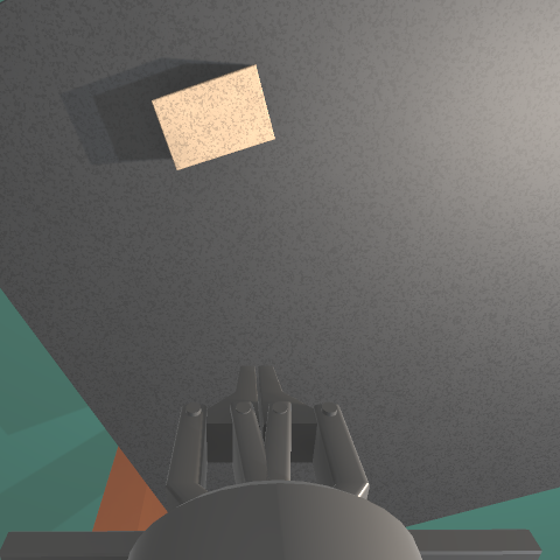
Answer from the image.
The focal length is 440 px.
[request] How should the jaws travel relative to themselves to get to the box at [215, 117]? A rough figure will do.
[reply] left: 0.02 m, up: 0.06 m, forward: 0.29 m
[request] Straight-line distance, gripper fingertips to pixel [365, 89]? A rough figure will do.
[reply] roughly 0.38 m
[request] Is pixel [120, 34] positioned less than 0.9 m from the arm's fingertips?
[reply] yes
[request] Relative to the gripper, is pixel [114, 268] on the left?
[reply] yes
